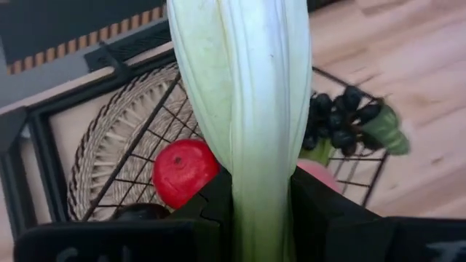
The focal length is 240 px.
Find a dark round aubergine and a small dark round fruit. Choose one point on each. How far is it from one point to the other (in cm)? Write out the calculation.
Dark round aubergine: at (140, 211), depth ≈ 25.8 cm
Small dark round fruit: at (368, 113), depth ≈ 21.1 cm
Offset in the image plane ≈ 24.7 cm
Depth offset = 25.8 − 21.1 = 4.7 cm
Total distance = √(offset in the image plane² + depth offset²) = √(24.7² + 4.7²) = 25.1 cm
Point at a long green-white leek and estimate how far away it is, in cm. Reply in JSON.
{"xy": [242, 38], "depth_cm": 7.7}
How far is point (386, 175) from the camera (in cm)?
35.0
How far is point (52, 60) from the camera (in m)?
1.392
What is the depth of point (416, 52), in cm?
38.8
